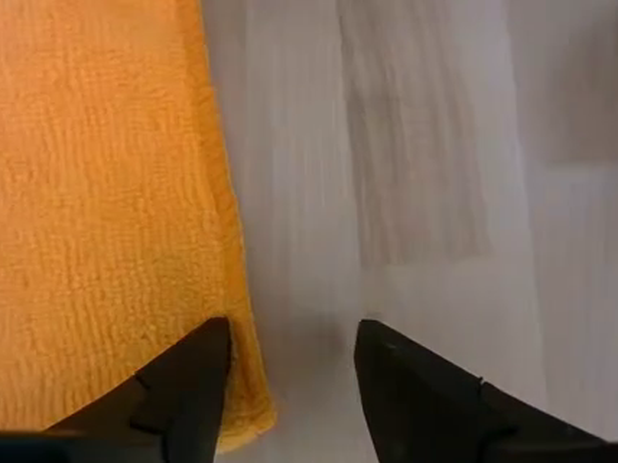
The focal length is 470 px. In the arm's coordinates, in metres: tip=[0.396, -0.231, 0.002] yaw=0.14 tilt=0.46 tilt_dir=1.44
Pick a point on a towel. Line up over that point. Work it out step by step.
Towel: at (12, 237)
Where the gripper would land: (290, 343)
Offset right in the picture ≈ -0.064 m
Offset up in the picture ≈ 0.024 m
Picture right, in the arm's axes = (cos(yaw), sin(yaw)) = (cos(0.14), sin(0.14)) = (0.990, 0.140)
Picture up, in the arm's axes = (-sin(yaw), cos(yaw)) = (-0.140, 0.990)
Move = offset right · picture right + offset up · picture up = -0.064 · (0.990, 0.140) + 0.024 · (-0.140, 0.990) = (-0.067, 0.015) m
Goal = tip + move = (0.396, -0.231) + (-0.067, 0.015) = (0.329, -0.216) m
Length of the move = √((-0.067)² + 0.015²) = 0.069 m
Already lined up (within 0.02 m)? 0.069 ≥ 0.02, so no
